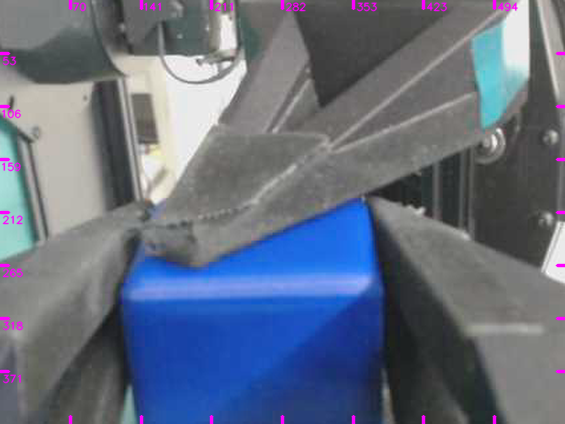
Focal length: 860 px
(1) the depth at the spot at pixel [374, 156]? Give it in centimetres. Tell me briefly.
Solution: It's roughly 15.4 cm from the lens.
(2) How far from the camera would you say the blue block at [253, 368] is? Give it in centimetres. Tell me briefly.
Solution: Estimated at 12.5 cm.
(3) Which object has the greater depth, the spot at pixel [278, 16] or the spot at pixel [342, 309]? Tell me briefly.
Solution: The more distant is the spot at pixel [278, 16].
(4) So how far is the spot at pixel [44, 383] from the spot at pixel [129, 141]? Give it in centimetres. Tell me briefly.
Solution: It comes to 61.9 cm.
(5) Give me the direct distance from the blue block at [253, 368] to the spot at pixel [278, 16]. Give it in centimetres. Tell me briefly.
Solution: Just about 9.1 cm.
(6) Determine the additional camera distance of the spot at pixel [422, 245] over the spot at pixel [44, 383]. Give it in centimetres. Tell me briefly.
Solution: The gap is 2.3 cm.
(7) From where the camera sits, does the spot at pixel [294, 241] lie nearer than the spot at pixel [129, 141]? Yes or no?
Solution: Yes.
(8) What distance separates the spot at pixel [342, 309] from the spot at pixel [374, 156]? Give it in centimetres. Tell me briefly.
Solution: Approximately 4.0 cm.
